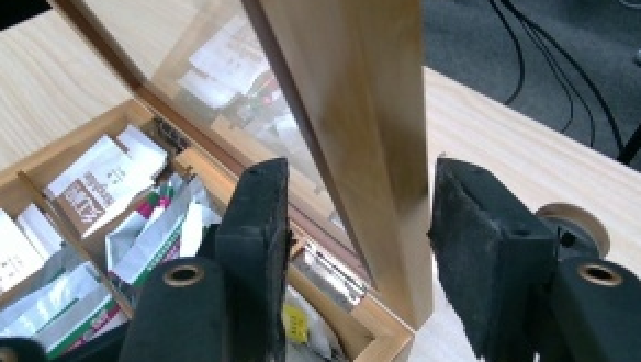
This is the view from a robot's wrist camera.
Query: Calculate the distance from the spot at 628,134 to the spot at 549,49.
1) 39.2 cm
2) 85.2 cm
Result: 1
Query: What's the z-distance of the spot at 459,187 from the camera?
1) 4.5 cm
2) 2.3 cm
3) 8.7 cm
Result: 3
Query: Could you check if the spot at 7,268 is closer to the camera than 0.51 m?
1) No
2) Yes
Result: 2
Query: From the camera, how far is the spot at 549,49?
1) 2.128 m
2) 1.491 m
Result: 2
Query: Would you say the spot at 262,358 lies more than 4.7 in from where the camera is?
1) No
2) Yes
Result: 1
